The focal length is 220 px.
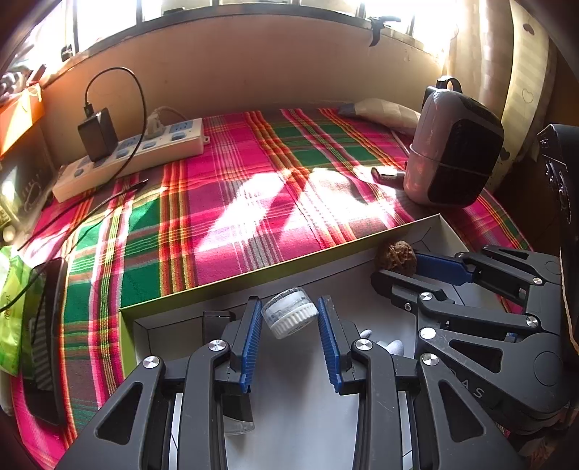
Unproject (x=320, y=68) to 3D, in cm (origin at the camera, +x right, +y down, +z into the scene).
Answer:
(5.9, -34.0, 32.6)

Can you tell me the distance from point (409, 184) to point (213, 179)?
0.670 ft

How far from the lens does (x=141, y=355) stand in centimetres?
9.8

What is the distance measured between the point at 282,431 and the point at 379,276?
11.3 cm

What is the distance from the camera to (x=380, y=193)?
0.716ft

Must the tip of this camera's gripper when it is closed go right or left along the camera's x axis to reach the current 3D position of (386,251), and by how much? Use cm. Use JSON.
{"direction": "right", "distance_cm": 6.6}

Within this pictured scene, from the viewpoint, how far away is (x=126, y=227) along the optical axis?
172mm

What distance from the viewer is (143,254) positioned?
0.16m

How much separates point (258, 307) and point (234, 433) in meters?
0.07

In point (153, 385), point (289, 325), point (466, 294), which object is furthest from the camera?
point (466, 294)

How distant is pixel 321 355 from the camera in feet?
0.40

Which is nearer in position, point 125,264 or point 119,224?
point 125,264

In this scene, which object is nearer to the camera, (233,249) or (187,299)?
(187,299)

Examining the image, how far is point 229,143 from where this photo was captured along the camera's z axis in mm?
266

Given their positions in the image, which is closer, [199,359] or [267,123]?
[199,359]

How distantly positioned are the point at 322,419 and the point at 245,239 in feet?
0.46

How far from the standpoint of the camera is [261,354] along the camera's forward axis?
0.12 meters

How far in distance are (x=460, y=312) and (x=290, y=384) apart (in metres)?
0.10

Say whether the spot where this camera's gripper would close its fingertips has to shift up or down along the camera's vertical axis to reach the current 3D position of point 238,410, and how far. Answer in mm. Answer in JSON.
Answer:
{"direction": "down", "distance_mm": 42}

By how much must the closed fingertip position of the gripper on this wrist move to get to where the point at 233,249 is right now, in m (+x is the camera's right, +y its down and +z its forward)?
(-0.042, -0.032, 0.035)

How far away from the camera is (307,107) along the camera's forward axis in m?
0.37

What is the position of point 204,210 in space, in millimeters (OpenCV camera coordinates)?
(-76, -32, 188)

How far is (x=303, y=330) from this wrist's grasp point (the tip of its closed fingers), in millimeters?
20

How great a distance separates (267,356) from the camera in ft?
0.39

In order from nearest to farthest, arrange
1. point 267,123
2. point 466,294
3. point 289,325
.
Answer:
point 289,325 → point 466,294 → point 267,123

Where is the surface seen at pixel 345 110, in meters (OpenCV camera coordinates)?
(0.104, -0.249, 0.347)

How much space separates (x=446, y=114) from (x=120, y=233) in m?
0.31
